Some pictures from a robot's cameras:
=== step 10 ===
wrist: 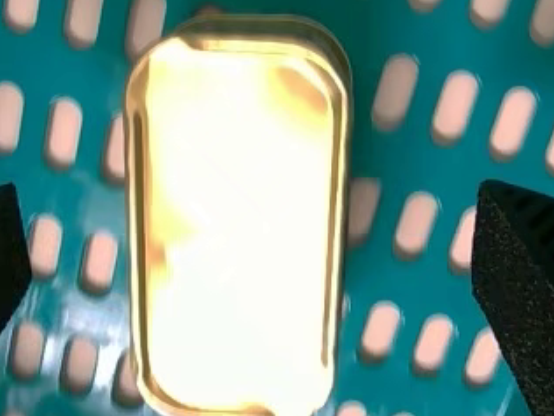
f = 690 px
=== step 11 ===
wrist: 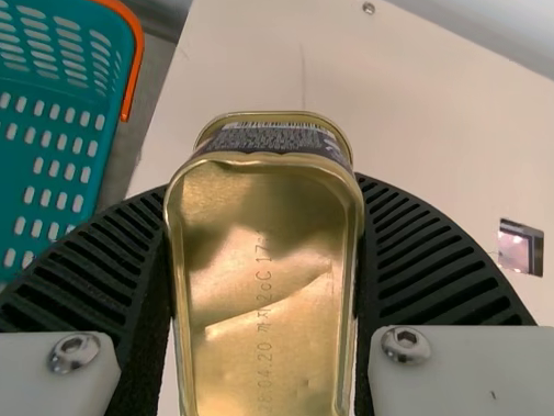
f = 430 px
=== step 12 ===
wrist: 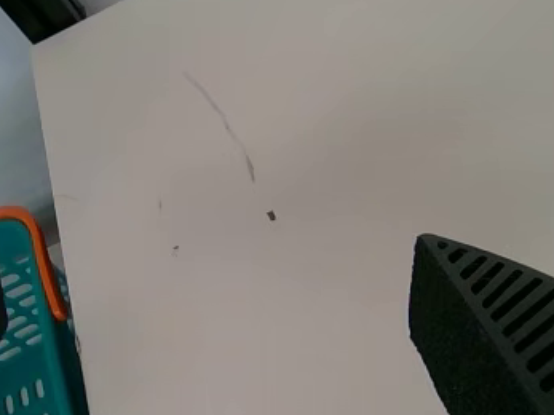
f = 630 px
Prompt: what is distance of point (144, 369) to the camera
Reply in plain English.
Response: Somewhere near 32.5 centimeters.

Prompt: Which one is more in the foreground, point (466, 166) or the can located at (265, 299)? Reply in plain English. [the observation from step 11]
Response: The can located at (265, 299).

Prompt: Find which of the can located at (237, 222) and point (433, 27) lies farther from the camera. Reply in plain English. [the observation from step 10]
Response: Looks like point (433, 27).

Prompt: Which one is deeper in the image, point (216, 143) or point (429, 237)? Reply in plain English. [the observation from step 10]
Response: Point (429, 237), it's more distant.

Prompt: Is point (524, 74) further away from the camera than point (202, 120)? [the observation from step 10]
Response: Yes

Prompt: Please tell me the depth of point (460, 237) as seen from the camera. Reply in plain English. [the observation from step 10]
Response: Looks like 20.8 centimeters.

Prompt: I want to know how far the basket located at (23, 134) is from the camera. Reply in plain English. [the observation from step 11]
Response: Roughly 53.0 centimeters.

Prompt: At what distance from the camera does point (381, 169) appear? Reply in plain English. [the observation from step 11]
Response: It's roughly 40.6 centimeters from the lens.

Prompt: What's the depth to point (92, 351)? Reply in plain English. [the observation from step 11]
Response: 6.9 centimeters from the camera.

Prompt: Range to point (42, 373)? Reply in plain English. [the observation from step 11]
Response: 6.6 centimeters or so.

